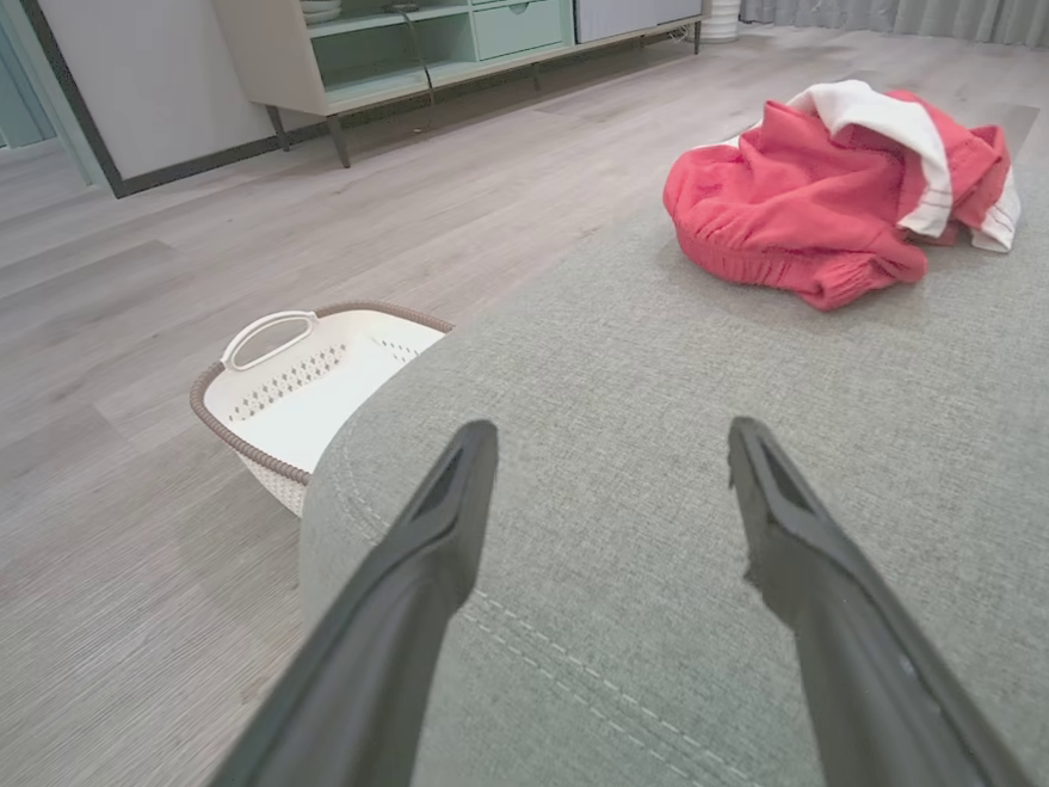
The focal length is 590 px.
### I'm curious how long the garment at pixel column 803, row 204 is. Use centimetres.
About 17.0 centimetres.

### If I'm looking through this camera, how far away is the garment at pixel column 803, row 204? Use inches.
About 9.5 inches.

